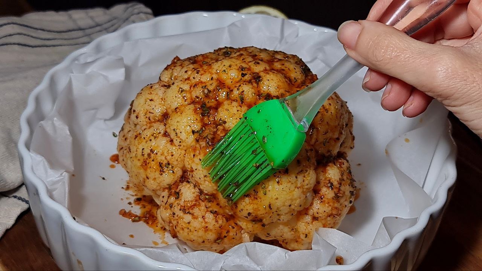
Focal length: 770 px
measured depth of the point at [165, 138] ... 19.5 in
the point at [31, 115] distance from viewpoint ... 20.3 in
nearer item, the point at [133, 79] vs the whole cauliflower ... the whole cauliflower
